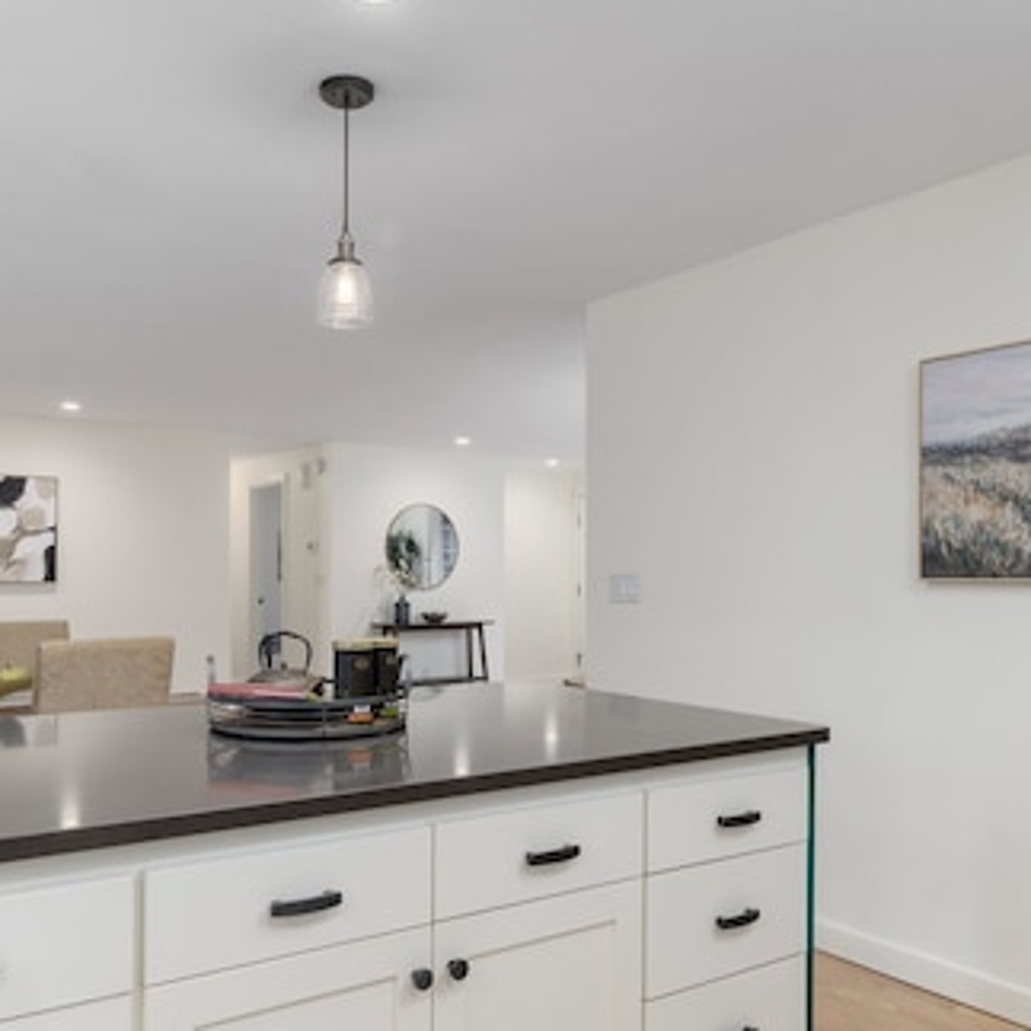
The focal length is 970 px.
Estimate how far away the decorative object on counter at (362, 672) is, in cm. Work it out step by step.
Edge pixels: (331, 668), (400, 668)
Real span ≈ 13.5 cm
Span in pixels = 400 - 331 = 69 px
Distance from the camera = focal length · real span / span in pixels = 970 · 13.5 / 69 = 189.8 cm
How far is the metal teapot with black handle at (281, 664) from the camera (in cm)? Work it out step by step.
Edge pixels: (251, 679), (321, 679)
Real span ≈ 15.2 cm
Span in pixels = 321 - 251 = 70 px
Distance from the camera = focal length · real span / span in pixels = 970 · 15.2 / 70 = 210.6 cm
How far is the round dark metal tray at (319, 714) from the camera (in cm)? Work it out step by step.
Edge pixels: (205, 714), (407, 714)
Real span ≈ 37.3 cm
Span in pixels = 407 - 205 = 202 px
Distance from the camera = focal length · real span / span in pixels = 970 · 37.3 / 202 = 179.1 cm
